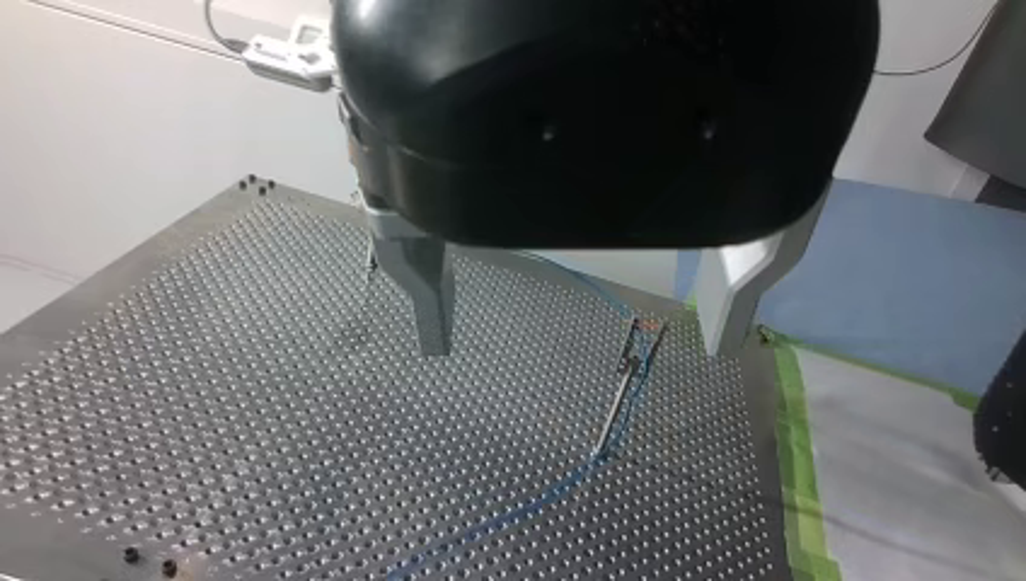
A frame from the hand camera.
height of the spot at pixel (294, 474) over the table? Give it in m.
0.000 m

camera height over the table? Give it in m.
0.492 m

